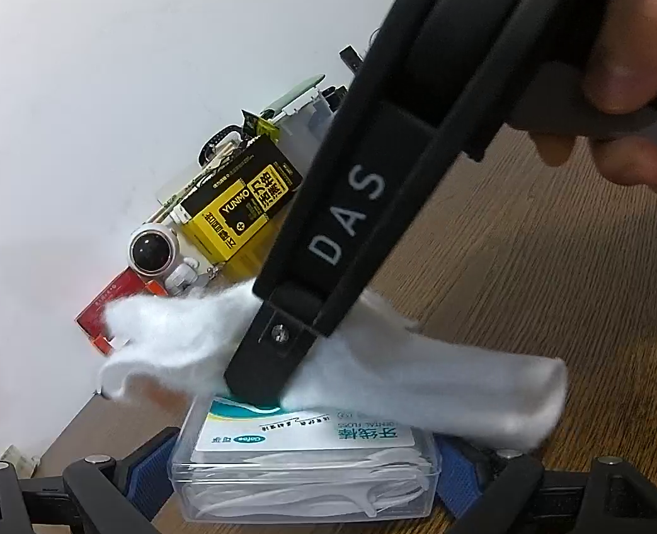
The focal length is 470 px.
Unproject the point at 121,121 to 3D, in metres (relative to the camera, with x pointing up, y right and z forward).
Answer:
(0.245, -0.331, 0.684)

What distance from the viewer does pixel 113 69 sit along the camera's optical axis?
2.215 feet

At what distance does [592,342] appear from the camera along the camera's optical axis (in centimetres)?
14.7

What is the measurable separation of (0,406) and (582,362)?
2.372ft

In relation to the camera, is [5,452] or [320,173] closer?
[320,173]

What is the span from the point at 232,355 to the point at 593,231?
17.1 cm

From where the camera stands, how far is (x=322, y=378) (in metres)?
0.124

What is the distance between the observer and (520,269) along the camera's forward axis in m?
0.209

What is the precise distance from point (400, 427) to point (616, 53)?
0.110 meters

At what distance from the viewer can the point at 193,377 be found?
129 mm

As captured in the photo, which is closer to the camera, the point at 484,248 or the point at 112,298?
the point at 484,248

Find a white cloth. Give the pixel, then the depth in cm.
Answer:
(418, 376), 11.6 cm

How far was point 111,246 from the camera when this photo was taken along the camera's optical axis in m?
0.667

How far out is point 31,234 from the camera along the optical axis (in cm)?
60.0

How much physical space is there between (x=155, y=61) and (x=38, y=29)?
22.0 centimetres

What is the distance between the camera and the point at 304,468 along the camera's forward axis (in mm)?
113

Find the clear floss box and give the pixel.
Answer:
(302,480)

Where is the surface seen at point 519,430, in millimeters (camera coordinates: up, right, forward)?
(-41, 50, 109)

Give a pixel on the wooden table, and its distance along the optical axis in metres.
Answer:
[639,344], 0.132 metres

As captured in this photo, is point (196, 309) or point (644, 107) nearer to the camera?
point (644, 107)
